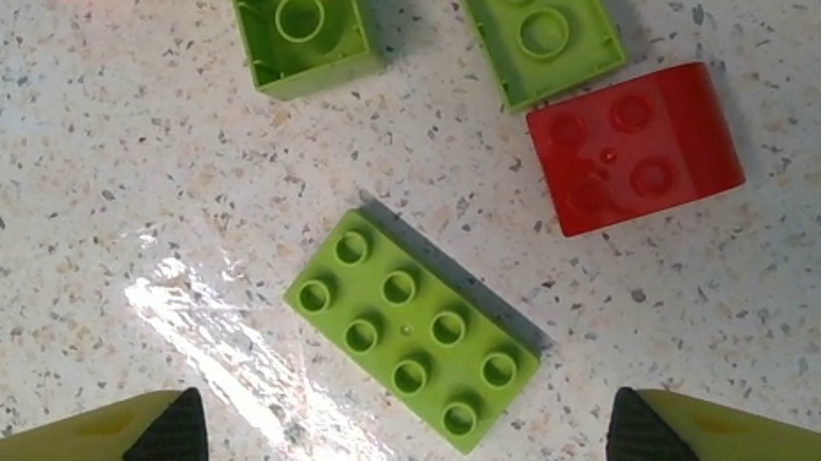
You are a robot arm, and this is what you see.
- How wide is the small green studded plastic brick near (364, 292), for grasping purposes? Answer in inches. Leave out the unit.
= 1.2
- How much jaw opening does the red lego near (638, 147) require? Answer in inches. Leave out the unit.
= 1.2
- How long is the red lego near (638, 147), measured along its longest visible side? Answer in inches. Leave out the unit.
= 1.8
